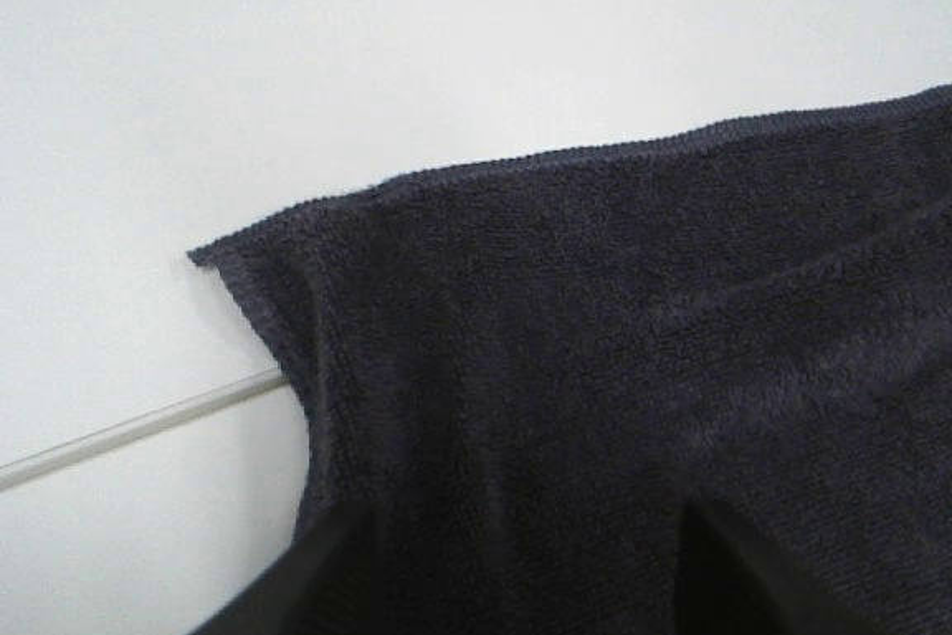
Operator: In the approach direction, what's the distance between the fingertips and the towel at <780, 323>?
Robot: 7.5 cm forward.
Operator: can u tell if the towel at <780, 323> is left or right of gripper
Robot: I'd say right.
